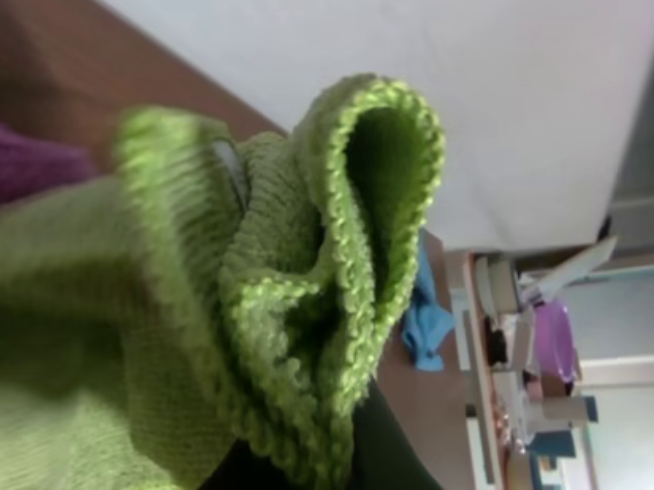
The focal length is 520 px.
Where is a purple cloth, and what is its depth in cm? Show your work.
Location: (555, 336)
Edges: (554, 300), (554, 373)
Size in pixels = 373 − 300 = 73 px
Actual size ≈ 26.5 cm
Depth = focal length × actual size / size in pixels = 520 × 26.5 / 73 = 188.8 cm
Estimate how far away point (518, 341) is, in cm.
147.5
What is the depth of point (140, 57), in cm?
34.1
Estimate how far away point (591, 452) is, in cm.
304.7
